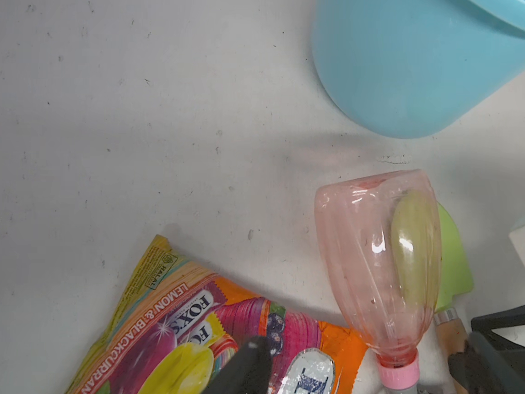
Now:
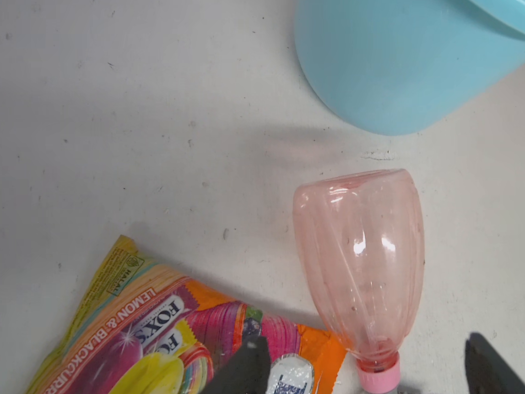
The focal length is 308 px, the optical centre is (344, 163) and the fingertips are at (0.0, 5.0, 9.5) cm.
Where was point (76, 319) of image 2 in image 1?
[118, 311]
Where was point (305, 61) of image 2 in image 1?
[322, 71]
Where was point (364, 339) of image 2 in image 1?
[384, 335]
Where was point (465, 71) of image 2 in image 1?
[476, 72]
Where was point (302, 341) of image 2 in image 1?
[323, 337]
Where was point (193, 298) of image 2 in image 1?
[221, 293]
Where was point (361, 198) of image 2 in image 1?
[379, 199]
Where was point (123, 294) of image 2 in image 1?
[159, 288]
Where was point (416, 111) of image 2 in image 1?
[430, 114]
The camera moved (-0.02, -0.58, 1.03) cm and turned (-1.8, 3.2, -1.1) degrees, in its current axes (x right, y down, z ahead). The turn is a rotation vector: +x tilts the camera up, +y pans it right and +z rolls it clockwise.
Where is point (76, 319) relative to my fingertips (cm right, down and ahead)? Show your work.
Match in image 1: (118, 311)
Lens distortion: small
Without the rotation = (118, 311) rotated by (1.8, -3.2, 1.1) degrees = (91, 301)
Parallax in y = 301 − 319 = -18 px
Pixels from centre = 301 − 163 = 138 px
Depth = (focal length × move down − pixels from centre × move ahead) ÷ parallax = (308 × (-0.58) − 138 × 1.03) ÷ (-18) = (-178.64 − 142.14) ÷ (-18) = -320.78 ÷ (-18) = 17.8 cm
Right of the camera ≈ -15.7 cm
Down from the camera ≈ 8.5 cm
Offset = (right, down, depth) − fingertips = (-15.7, 8.5, 17.8) − (0.0, 5.0, 9.5) = (-15.7, 3.5, 8.3) cm
Between the fingers? no
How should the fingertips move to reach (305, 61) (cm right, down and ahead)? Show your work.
Match in image 1: (322, 71)
Lens distortion: small
Without the rotation = (322, 71) rotated by (1.8, -3.2, 1.1) degrees = (306, 59)
Parallax in y = 59 − 61 = -2 px, too small to triangulate
Estimated depth ≈ 25.8 cm
Right of the camera ≈ -3.3 cm
Down from the camera ≈ -8.0 cm
Offset = (right, down, depth) − fingertips = (-3.3, -8.0, 25.8) − (0.0, 5.0, 9.5) = (-3.3, -13.0, 16.3) cm
Between the fingers? no
